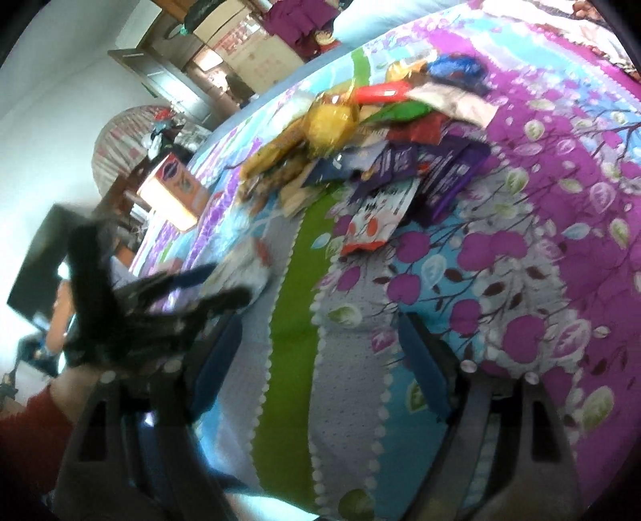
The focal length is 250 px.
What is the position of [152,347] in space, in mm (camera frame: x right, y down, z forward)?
(-109, 62, 129)

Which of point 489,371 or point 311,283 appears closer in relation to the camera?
point 489,371

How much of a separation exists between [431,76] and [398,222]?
19.9cm

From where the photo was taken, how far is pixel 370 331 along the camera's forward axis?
122mm

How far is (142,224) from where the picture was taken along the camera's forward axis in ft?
4.80

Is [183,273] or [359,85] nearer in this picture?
[183,273]

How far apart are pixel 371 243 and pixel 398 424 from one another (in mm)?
98

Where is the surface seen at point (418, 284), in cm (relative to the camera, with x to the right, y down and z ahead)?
(5.4, 1.6, 12.0)

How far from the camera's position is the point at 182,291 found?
300 millimetres

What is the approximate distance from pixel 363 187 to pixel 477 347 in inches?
5.02

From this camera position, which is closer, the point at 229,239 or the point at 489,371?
the point at 489,371

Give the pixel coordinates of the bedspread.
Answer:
[540, 168]

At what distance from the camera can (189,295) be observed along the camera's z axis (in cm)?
28.4

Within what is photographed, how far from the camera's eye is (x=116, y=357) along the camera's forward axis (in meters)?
0.11

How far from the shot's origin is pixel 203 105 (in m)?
2.19

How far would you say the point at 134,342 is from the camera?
121 mm

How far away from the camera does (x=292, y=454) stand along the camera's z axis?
105 mm

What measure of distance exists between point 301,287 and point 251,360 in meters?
0.07
